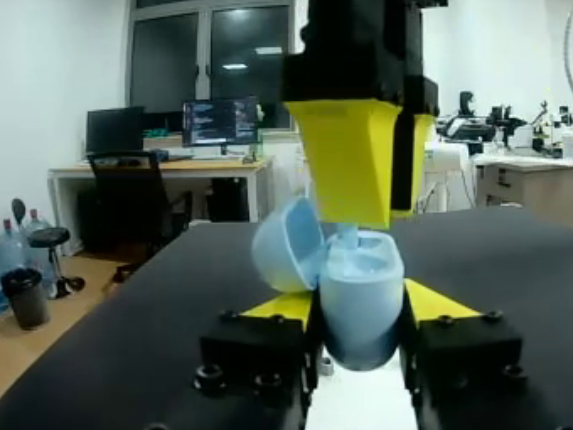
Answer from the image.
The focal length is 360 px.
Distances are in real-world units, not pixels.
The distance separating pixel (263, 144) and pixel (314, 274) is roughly 2.50 metres.
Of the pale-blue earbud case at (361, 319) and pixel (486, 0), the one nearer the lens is the pale-blue earbud case at (361, 319).
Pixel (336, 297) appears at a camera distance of 0.10 metres.
